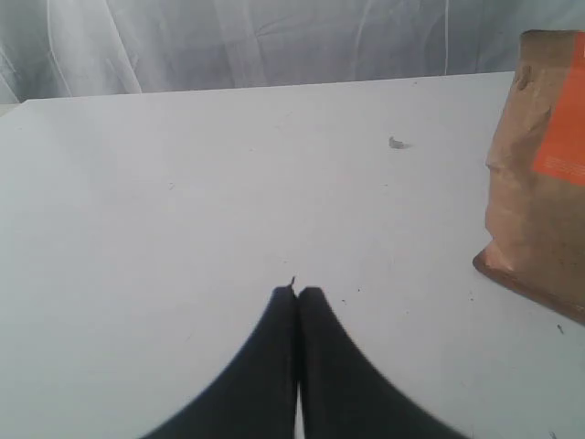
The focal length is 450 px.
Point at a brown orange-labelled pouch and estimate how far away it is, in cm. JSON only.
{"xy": [535, 215], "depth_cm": 28.1}
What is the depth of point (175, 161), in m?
0.551
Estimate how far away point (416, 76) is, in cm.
77.0
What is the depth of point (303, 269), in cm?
36.3
